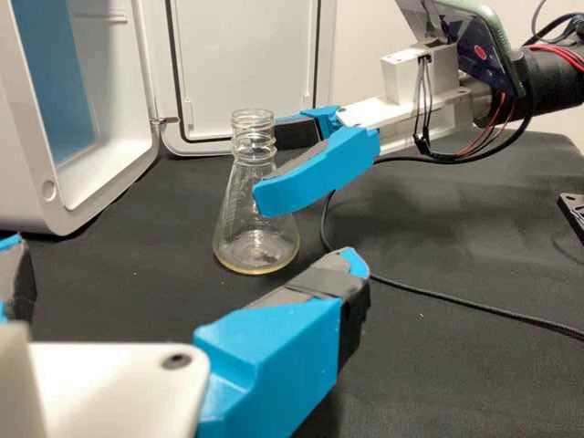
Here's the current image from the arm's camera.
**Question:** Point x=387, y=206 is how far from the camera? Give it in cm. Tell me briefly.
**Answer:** 48.0 cm or so.

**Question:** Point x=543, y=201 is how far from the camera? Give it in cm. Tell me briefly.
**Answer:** 50.4 cm or so.

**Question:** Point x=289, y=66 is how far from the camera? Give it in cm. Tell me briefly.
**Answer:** 61.0 cm or so.

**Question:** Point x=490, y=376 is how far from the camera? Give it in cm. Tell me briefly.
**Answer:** 26.5 cm or so.

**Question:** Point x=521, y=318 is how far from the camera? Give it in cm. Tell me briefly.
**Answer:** 31.5 cm or so.

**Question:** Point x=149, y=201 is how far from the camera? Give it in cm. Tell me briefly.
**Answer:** 48.0 cm or so.

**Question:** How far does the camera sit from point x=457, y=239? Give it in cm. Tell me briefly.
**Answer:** About 41.7 cm from the camera.

